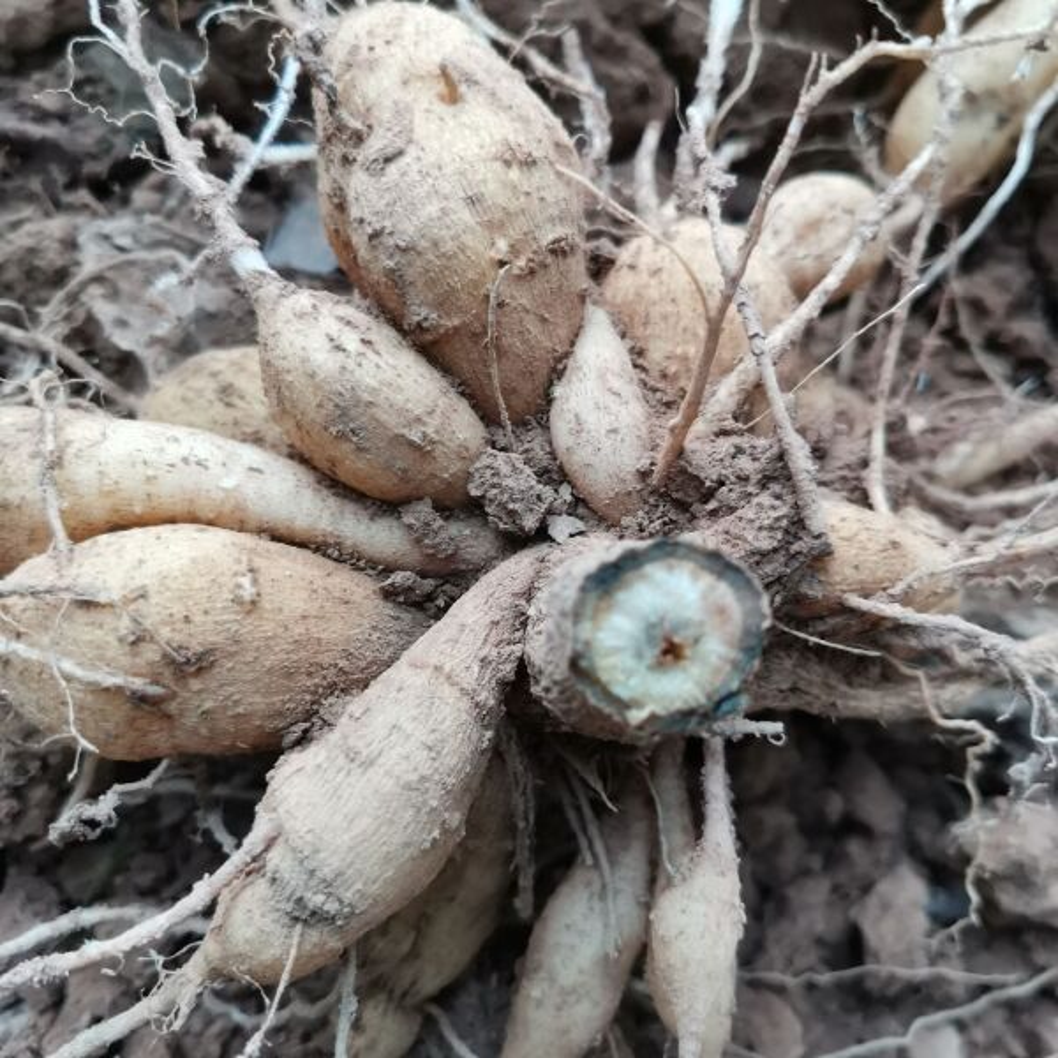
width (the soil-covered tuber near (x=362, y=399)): 1.2 in
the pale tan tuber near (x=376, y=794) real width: 1.3 in
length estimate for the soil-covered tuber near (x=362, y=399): 2.2 in
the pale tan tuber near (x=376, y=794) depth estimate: 11.3 in
